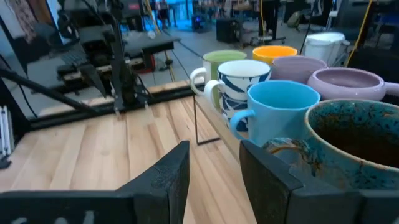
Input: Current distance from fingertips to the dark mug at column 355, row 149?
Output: 0.192 m away.
